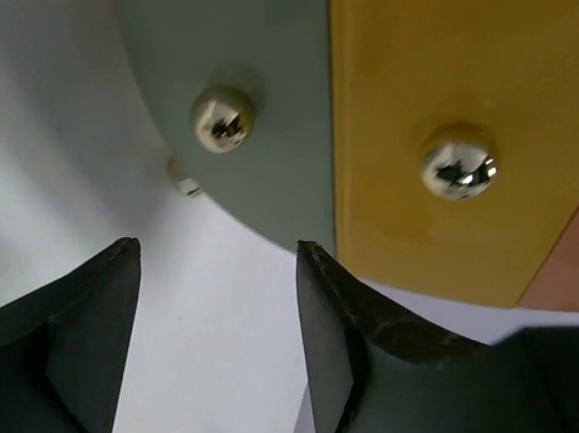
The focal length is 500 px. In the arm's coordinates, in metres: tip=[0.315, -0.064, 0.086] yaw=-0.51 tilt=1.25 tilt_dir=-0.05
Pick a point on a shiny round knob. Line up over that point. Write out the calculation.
Shiny round knob: at (222, 113)
Where the gripper would land: (17, 208)
Error right in the image ≈ 0.028 m
Error up in the image ≈ 0.033 m
Image right, in the arm's axes = (cos(yaw), sin(yaw)) = (cos(-0.51), sin(-0.51)) = (0.873, -0.488)
Image up, in the arm's axes = (-sin(yaw), cos(yaw)) = (0.488, 0.873)
Move = error right * image right + error up * image up = 0.028 * (0.873, -0.488) + 0.033 * (0.488, 0.873) = (0.041, 0.015) m
Target = tip + move = (0.315, -0.064) + (0.041, 0.015) = (0.356, -0.049) m
Distance to move = sqrt(0.041^2 + 0.015^2) = 0.044 m
Already lined up (within 0.02 m)? 0.044 >= 0.02, so no
